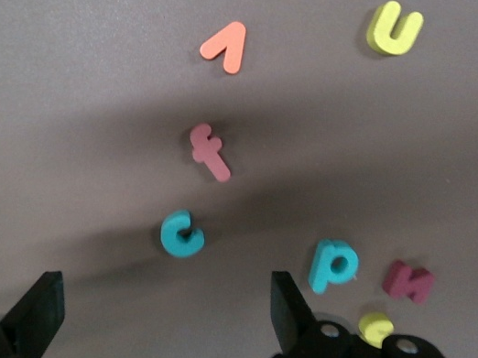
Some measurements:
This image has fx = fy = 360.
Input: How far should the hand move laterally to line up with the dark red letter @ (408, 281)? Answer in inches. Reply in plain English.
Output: Probably 5.6 in right.
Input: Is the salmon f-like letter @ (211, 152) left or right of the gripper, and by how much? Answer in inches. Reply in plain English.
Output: 0.9 in right, approximately.
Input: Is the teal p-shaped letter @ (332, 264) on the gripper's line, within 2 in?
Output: No.
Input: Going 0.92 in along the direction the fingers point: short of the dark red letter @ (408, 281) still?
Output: Yes.
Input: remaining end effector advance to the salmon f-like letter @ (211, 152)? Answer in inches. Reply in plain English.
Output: That'd be 1.1 in.
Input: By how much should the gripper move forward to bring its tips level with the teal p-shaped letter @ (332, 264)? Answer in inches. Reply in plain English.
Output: About 1.9 in.
